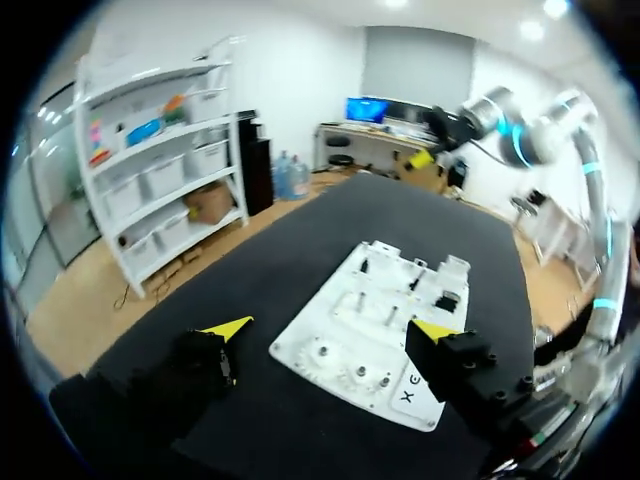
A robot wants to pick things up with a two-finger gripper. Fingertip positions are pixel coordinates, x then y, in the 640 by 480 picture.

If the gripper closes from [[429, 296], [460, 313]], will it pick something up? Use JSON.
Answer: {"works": true}

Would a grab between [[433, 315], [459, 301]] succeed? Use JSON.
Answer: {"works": true}

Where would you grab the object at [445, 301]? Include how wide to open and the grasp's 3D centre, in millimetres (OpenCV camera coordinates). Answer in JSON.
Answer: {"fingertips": [[425, 306], [461, 304]], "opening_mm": 75, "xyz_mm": [192, 103, 305]}

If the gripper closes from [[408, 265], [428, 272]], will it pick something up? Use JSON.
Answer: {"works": true}

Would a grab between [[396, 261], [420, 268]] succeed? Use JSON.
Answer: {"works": false, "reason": "finger_hits_object"}

